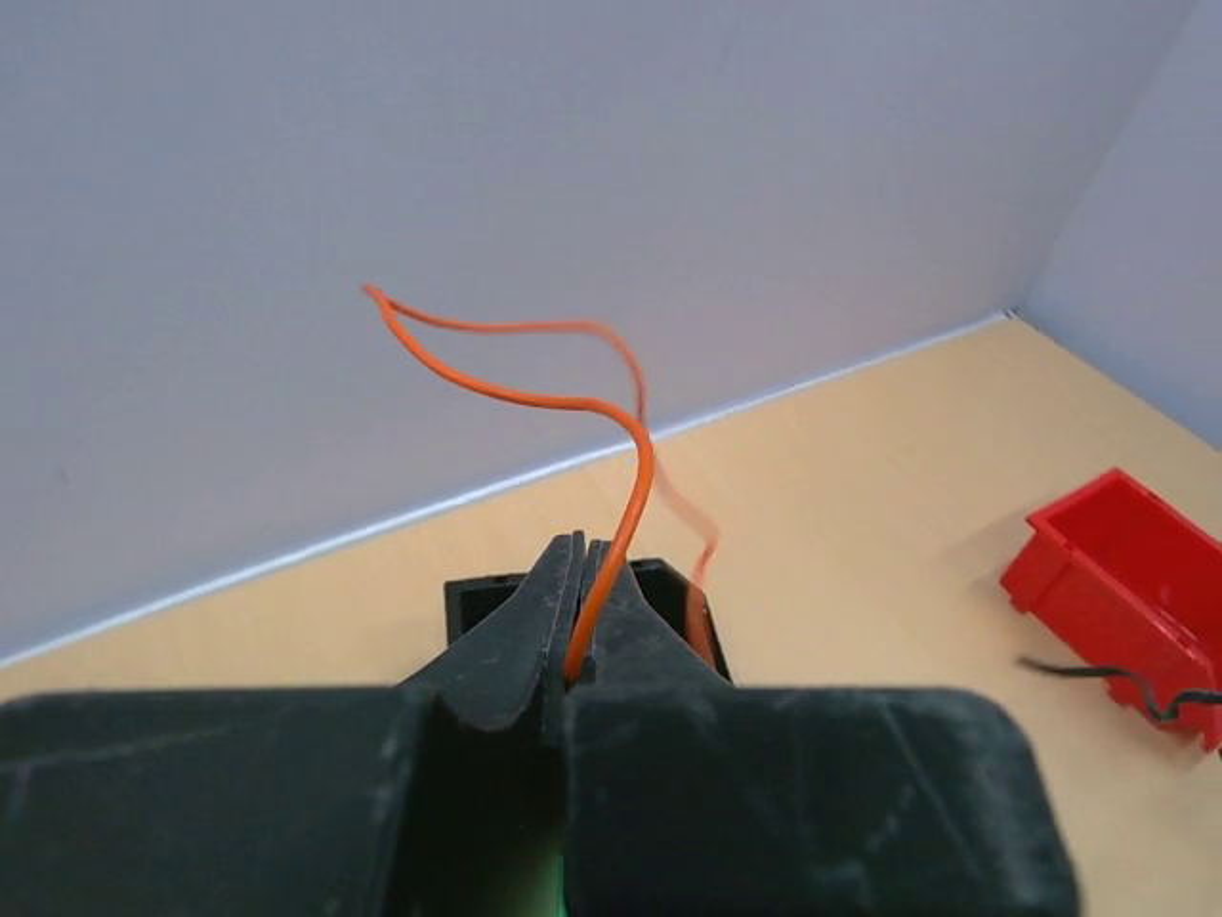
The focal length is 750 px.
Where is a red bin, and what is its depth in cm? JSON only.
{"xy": [1135, 549], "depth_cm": 59.9}
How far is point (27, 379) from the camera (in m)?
0.382
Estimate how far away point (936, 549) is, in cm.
62.3
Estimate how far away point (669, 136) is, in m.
0.487
